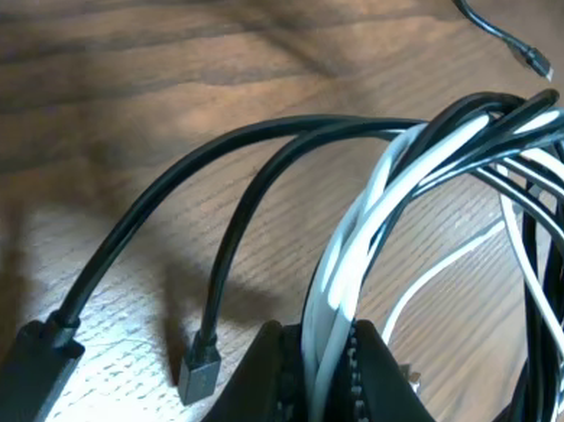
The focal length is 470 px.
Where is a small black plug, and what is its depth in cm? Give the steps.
Position in the image: (198, 372)
Edge pixels: (191, 402), (206, 343)
Apparent span = √((206 - 191)² + (402 - 343)²) = 61 px
Physical span ≈ 2.0 cm
Distance from the camera = focal length × physical span / apparent span = 470 × 2.0 / 61 = 15.4 cm
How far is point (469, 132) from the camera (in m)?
0.095
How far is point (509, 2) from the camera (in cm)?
29.2
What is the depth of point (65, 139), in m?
0.130
